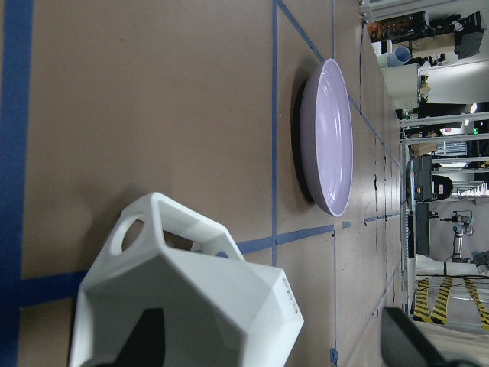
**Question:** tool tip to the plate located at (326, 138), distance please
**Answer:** 358 mm.

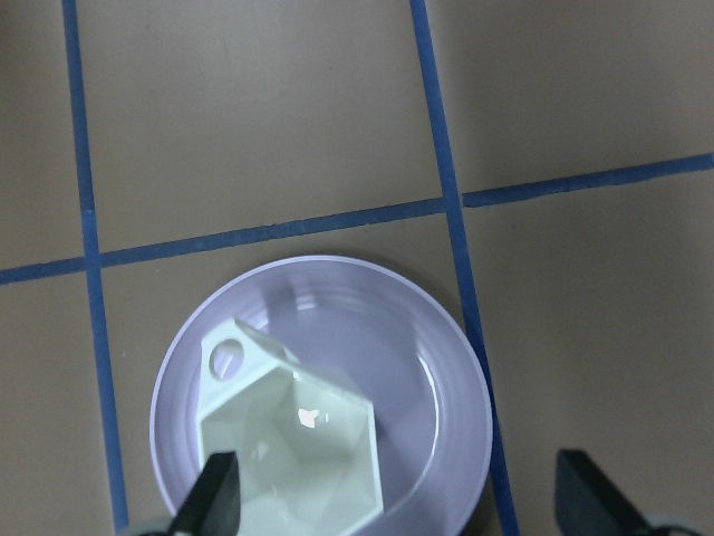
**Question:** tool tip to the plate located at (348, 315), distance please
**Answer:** 162 mm.

